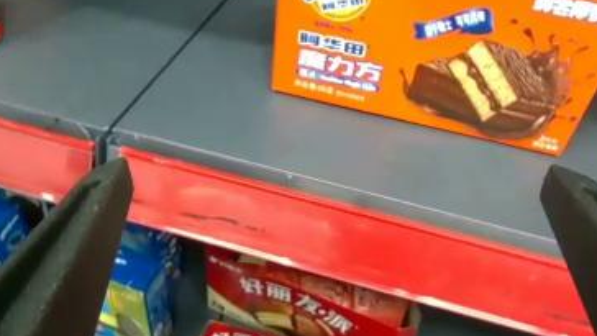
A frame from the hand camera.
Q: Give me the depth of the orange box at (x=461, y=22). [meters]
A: 0.284 m
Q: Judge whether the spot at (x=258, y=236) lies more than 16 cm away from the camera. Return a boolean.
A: True
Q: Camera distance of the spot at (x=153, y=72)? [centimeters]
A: 34.8 cm
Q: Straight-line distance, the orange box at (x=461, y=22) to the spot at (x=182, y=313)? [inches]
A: 20.9 in
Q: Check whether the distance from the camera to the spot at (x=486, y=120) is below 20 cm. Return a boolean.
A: False
